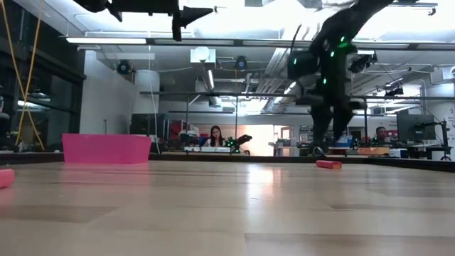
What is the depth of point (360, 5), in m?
0.50
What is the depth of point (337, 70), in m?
0.51
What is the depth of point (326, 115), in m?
0.50
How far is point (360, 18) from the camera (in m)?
0.50
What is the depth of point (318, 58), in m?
0.56
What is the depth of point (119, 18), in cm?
49.2
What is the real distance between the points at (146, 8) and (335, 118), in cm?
49.4
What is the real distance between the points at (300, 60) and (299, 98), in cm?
11.1
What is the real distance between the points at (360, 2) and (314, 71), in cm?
16.6
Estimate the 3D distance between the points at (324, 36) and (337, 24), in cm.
3.3
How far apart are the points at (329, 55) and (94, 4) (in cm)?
50.7
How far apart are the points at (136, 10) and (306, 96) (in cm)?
40.6
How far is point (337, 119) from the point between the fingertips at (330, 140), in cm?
5.4
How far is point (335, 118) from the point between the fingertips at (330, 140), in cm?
5.8
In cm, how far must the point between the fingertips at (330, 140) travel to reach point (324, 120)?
5.9
